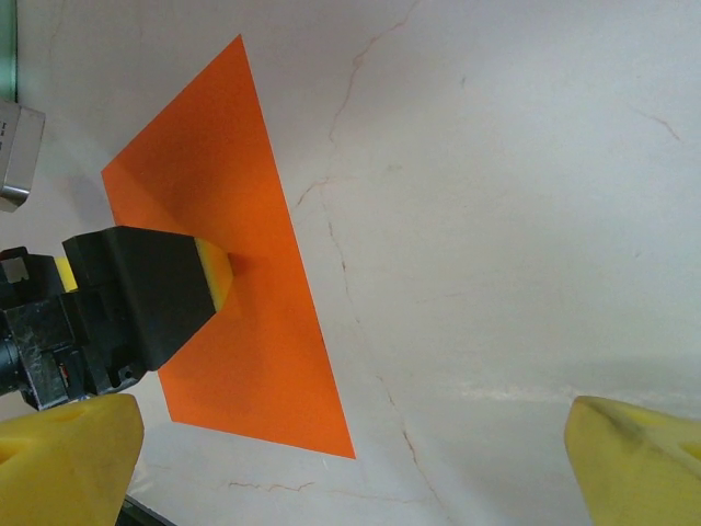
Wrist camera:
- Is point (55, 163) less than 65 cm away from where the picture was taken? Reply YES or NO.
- YES
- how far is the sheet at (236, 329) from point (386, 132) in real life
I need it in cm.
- ~14.4 cm
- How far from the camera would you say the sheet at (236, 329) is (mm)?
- ~239 mm
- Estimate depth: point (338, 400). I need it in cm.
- ~19.4 cm
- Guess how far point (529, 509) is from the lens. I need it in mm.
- ~142 mm
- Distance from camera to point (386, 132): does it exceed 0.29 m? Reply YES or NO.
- NO
